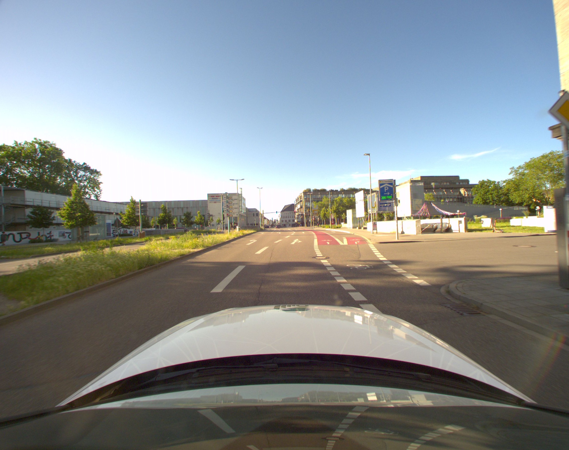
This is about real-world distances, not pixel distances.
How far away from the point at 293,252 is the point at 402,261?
16.7ft

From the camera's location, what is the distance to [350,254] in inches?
395

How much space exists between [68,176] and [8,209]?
18.9 metres

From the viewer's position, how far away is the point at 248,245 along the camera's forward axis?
1487 centimetres

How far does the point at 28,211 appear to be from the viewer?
35341 millimetres

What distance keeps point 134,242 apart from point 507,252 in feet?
103

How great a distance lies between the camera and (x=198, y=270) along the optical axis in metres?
6.98

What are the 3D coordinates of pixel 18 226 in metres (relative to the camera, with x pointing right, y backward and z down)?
(-44.20, -34.92, 0.43)

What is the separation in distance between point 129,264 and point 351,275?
22.9 ft

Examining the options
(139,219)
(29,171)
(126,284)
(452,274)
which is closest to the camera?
(126,284)

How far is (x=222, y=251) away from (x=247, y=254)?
1944 millimetres

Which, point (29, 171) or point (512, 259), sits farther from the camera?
point (29, 171)

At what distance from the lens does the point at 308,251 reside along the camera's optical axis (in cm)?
1130

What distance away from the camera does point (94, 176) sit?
57.5 metres

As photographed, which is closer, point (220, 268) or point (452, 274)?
point (452, 274)

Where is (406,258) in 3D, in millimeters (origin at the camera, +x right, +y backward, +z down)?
(4702, -8470, 1368)

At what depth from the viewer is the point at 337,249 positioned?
38.2ft

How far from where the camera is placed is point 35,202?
36.4 metres

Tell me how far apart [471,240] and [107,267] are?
1771 centimetres

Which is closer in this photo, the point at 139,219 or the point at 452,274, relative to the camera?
the point at 452,274

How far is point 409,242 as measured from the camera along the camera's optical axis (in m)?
13.4

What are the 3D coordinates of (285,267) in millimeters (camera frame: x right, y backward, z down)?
(-113, -7342, 1493)

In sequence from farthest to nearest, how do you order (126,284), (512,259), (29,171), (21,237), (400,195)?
(400,195) > (29,171) > (21,237) > (512,259) > (126,284)
